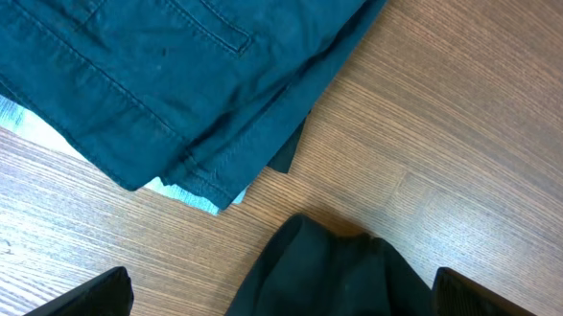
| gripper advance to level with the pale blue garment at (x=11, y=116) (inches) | 5.0 |
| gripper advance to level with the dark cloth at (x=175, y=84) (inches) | 3.7 |
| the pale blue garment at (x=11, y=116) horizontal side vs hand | left |
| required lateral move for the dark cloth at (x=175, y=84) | left |
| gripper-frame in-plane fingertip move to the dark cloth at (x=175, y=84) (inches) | 2.2 to the left / 1.7 up |
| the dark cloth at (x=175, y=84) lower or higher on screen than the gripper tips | higher |
